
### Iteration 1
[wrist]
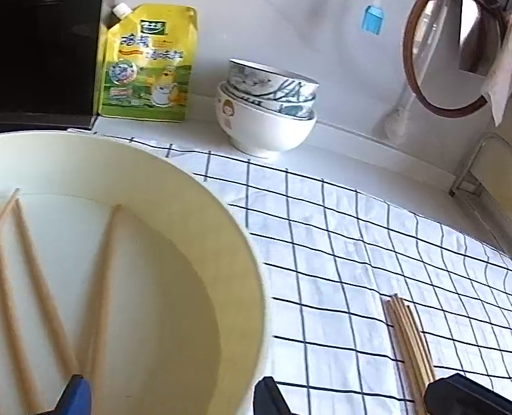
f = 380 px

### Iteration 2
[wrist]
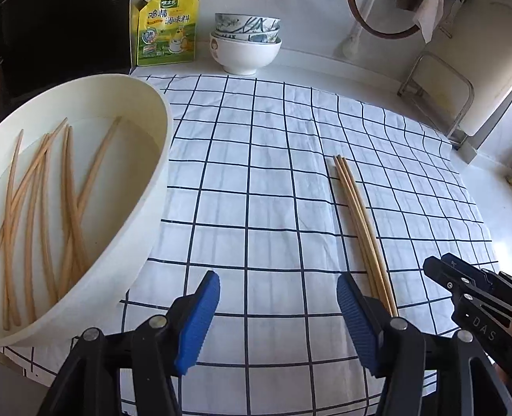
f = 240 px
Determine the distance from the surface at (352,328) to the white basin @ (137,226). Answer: 4.6 in
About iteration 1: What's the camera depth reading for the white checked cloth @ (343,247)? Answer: 15.7 in
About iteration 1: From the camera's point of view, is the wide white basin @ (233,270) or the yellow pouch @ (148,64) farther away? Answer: The yellow pouch
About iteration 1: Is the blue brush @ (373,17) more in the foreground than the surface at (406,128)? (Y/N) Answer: Y
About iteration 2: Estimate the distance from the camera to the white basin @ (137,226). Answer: 4.7 in
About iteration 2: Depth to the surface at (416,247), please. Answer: 9.1 in
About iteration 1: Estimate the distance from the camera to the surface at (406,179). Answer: 26.1 in
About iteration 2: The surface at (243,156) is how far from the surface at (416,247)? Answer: 9.0 in
